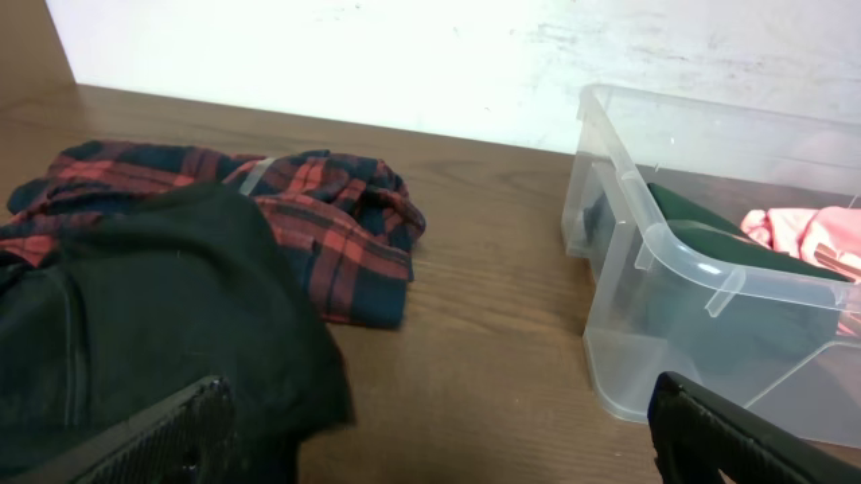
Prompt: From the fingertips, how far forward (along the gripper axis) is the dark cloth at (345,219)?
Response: 216 millimeters.

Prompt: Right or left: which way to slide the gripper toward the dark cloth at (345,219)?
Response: Left.

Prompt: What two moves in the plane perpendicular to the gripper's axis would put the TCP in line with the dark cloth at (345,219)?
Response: Left by 63 millimeters; down by 50 millimeters.

